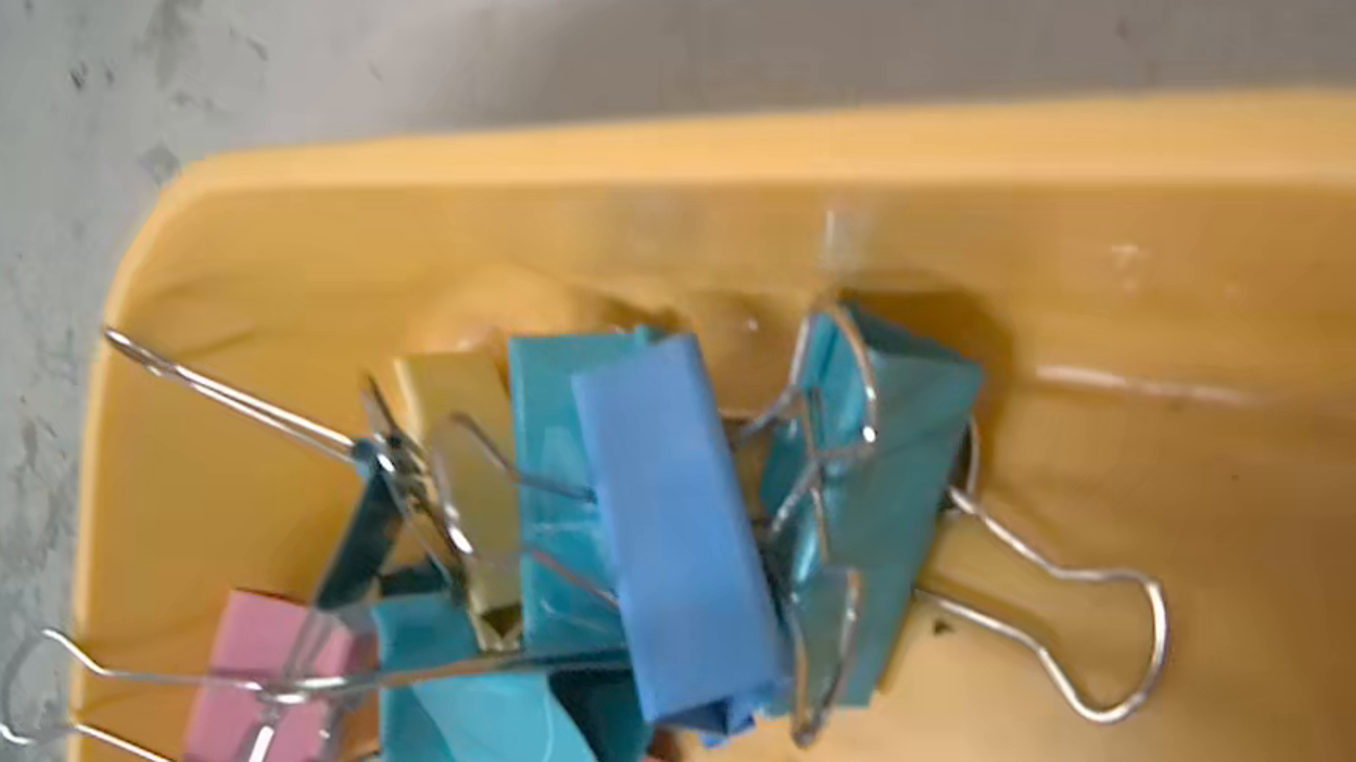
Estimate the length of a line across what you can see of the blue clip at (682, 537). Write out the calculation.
Physical size ≈ 2.0 cm
Opposite edges: (611, 557), (747, 520)
Size in the image = √((747 − 611)² + (557 − 520)²) = 141 px
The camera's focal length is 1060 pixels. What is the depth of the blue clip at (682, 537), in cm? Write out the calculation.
Distance = focal length × physical size ÷ size in the image = 1060 × 2.0 ÷ 141 = 15.0 cm
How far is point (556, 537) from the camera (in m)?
0.17
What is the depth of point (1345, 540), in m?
0.12
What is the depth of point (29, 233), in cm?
40.8
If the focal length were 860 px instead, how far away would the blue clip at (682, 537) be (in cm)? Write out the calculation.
Distance = focal length × physical size ÷ size in the image = 860 × 2.0 ÷ 141 = 12.2 cm
